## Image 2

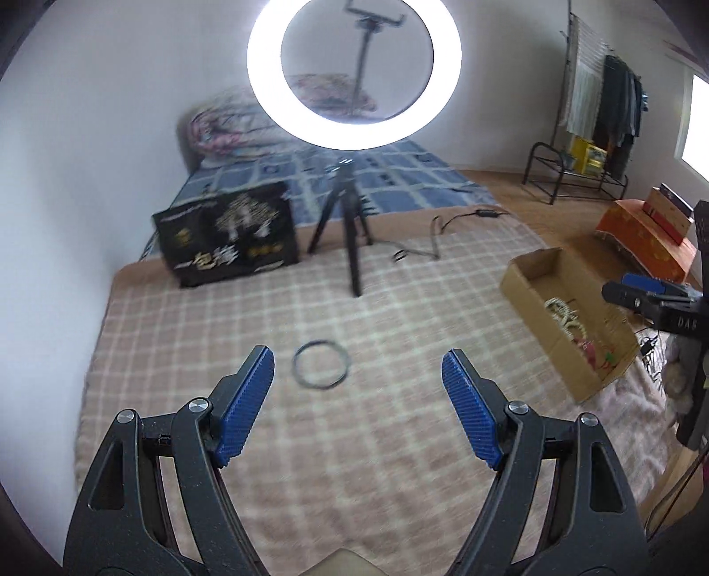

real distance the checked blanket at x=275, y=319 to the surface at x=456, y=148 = 180.4 centimeters
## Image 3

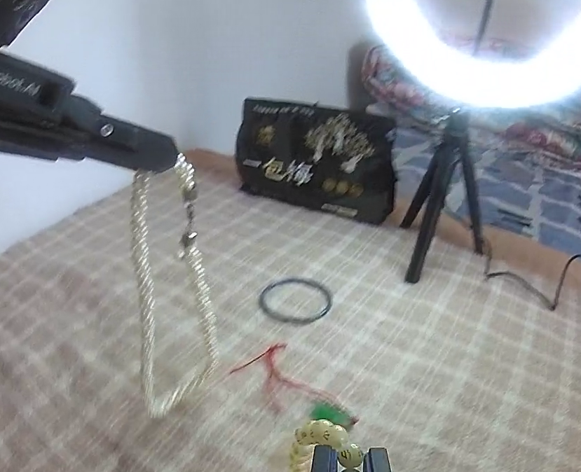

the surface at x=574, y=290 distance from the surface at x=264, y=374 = 40.1 centimeters
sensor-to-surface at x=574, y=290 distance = 45.7 centimeters
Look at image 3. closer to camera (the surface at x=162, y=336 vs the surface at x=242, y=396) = the surface at x=242, y=396
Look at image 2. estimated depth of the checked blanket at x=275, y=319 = 38.1 centimeters
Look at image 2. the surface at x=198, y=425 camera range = 6.2 centimeters
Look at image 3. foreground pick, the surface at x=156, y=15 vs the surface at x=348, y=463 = the surface at x=348, y=463
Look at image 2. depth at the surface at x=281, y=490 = 21.2 centimeters
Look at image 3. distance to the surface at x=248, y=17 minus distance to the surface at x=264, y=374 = 47.5 centimeters
